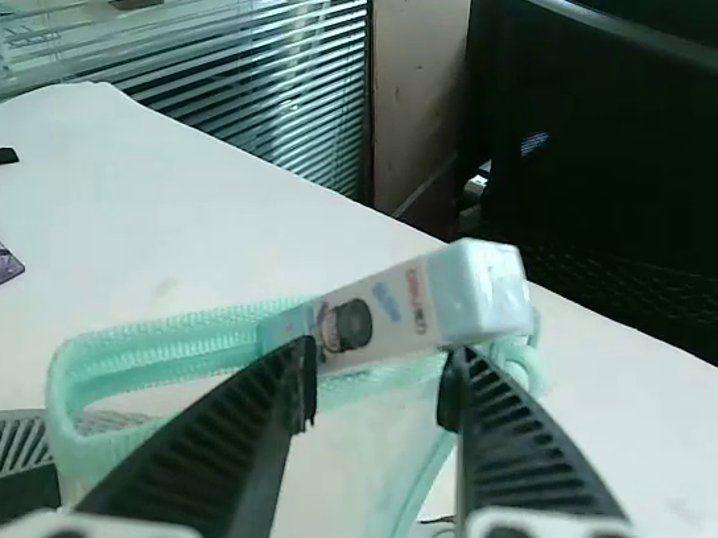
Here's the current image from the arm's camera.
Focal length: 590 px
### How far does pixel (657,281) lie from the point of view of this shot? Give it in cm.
67.7 cm or so.

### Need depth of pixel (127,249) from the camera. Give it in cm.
49.9 cm.

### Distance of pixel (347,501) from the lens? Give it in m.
Estimated at 0.353 m.

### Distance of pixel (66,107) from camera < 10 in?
no

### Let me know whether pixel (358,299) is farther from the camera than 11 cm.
yes

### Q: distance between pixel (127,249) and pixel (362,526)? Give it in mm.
Straight line: 300 mm.

